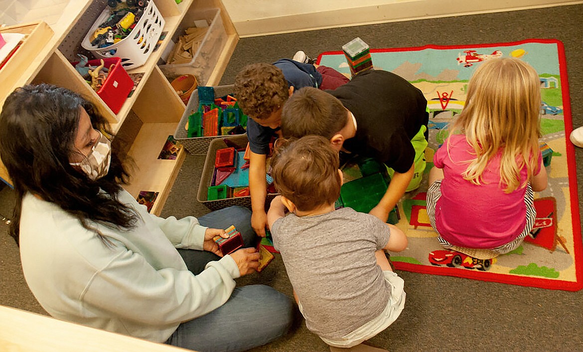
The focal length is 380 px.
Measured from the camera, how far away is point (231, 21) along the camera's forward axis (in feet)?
8.77

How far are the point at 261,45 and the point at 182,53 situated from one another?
533 mm

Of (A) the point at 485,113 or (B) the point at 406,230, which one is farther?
(B) the point at 406,230

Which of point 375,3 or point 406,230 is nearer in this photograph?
point 406,230

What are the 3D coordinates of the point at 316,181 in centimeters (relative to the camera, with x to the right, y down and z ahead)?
(7, 2, 102)

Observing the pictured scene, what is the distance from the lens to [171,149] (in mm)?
2182

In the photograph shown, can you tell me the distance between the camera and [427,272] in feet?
4.85

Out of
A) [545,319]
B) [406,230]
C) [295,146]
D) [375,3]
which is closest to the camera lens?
[295,146]

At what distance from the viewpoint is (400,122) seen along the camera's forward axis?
4.28ft

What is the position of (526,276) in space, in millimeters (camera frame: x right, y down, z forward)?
(850, 363, 1387)

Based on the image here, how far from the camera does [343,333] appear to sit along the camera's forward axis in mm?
1119

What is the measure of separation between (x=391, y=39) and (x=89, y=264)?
206 cm

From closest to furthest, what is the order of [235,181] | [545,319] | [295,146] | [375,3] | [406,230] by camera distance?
[295,146] < [545,319] < [406,230] < [235,181] < [375,3]

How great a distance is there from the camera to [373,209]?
4.81ft

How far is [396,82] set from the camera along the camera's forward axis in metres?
1.39

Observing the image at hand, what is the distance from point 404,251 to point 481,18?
1542 millimetres

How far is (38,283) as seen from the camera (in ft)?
2.97

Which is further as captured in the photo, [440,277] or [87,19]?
[87,19]

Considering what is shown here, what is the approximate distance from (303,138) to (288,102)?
183 millimetres

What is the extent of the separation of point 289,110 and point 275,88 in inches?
6.1

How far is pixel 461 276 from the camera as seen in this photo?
1.44m

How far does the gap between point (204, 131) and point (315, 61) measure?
0.82 m

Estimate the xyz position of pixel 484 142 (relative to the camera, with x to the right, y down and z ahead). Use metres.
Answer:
(0.57, -0.10, 1.12)
